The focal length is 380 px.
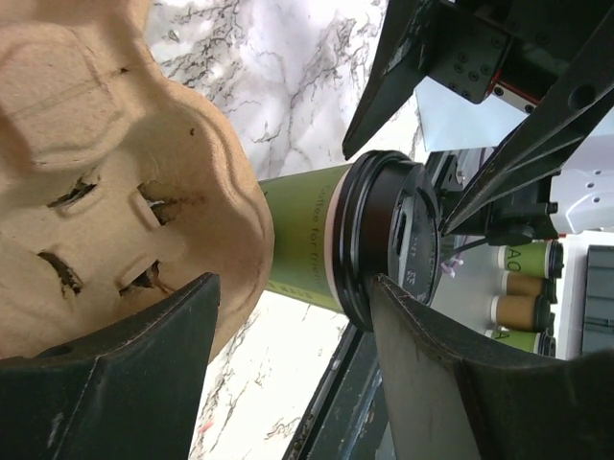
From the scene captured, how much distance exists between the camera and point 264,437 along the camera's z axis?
27.7 cm

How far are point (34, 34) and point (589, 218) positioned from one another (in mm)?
476

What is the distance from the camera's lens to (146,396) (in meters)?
0.083

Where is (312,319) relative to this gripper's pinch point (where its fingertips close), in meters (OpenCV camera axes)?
(0.009, 0.053, 0.168)

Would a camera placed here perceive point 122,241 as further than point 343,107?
No

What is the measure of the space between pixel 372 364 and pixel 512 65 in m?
0.314

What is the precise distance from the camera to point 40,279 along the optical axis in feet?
0.401

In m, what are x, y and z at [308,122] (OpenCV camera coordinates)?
(-0.001, -0.090, 0.301)

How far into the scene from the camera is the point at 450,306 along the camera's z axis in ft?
1.973

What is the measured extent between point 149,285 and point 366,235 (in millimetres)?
99

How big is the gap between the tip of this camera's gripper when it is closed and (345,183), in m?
0.049

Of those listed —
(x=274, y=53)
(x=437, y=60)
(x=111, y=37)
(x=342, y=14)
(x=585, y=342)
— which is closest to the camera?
(x=111, y=37)

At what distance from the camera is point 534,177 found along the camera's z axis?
0.201m

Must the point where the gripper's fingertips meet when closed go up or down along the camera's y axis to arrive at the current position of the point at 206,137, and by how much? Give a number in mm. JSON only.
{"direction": "up", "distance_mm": 57}

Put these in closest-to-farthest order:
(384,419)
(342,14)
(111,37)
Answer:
(111,37) < (342,14) < (384,419)

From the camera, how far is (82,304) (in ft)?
0.489

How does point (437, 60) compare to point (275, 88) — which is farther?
point (275, 88)

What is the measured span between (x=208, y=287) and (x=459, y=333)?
0.276ft

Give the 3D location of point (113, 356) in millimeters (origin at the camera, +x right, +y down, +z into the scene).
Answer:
(-37, 23, 71)

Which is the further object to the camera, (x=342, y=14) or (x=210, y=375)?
(x=342, y=14)

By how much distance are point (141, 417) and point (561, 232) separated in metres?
0.473

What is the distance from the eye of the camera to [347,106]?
34.6 cm

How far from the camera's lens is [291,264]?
0.583 feet

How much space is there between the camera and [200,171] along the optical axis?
0.504ft

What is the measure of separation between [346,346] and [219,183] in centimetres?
26.1

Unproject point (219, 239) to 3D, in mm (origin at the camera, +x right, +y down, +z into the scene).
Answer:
(-42, 2, 177)

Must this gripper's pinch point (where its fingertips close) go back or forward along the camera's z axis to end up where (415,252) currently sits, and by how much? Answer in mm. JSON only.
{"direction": "forward", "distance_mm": 37}
